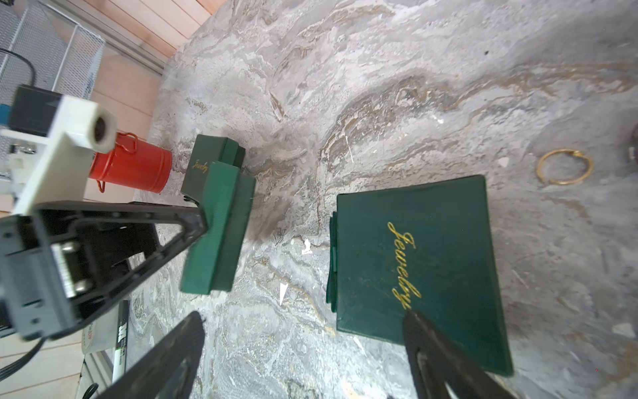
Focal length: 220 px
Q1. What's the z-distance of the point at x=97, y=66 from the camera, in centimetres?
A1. 50.4 cm.

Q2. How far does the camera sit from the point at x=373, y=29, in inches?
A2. 8.7 in.

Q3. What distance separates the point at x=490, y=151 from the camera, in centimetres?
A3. 14.4 cm.

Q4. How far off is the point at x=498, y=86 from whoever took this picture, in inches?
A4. 5.8 in.

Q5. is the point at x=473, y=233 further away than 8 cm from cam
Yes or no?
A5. Yes.

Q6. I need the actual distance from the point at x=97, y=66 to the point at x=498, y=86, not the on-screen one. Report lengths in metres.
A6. 0.729 m.

